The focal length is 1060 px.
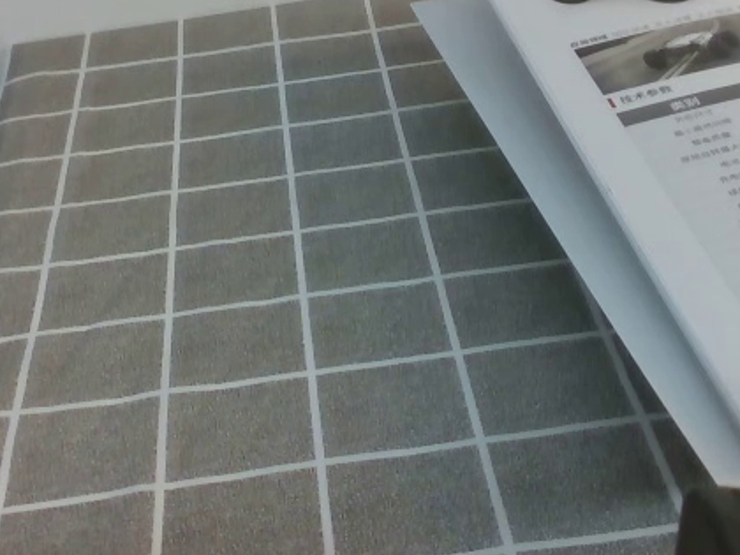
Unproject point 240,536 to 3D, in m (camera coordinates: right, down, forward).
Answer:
(-0.036, 0.072, 0.291)

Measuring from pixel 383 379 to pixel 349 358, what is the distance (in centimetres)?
1.5

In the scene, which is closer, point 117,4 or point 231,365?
point 231,365

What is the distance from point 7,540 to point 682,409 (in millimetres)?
187

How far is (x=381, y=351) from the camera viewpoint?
34.2 centimetres

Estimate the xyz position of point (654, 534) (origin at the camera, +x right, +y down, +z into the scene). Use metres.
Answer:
(0.074, 0.067, 0.278)

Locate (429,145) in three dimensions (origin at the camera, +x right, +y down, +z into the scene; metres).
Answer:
(0.024, -0.054, 0.436)

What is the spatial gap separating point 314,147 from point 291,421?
158 mm

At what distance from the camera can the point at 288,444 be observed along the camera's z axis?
315mm

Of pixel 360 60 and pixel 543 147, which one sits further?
pixel 360 60

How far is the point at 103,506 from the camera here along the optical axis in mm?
305

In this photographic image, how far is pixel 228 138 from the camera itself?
45.8 centimetres

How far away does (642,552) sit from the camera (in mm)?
275

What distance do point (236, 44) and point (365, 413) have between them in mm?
262

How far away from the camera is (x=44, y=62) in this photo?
527 millimetres

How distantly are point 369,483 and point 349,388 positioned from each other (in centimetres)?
3.9

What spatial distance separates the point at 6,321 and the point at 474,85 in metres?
0.19

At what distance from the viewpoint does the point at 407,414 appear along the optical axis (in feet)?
1.05

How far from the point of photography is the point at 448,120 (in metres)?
0.45

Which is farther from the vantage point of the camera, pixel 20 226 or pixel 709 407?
pixel 20 226

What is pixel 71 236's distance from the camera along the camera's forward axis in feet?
1.35
